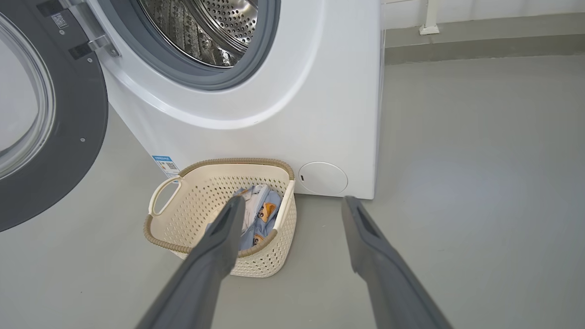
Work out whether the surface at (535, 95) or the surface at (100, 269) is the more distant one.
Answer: The surface at (535, 95).
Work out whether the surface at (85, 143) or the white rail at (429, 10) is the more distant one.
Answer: The white rail at (429, 10).
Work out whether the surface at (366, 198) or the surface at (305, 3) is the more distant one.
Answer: The surface at (366, 198).
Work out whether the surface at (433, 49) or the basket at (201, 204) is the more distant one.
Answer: The surface at (433, 49).
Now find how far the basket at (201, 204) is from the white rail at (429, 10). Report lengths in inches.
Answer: Roughly 39.7 inches.
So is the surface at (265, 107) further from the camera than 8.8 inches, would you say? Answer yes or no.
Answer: Yes.
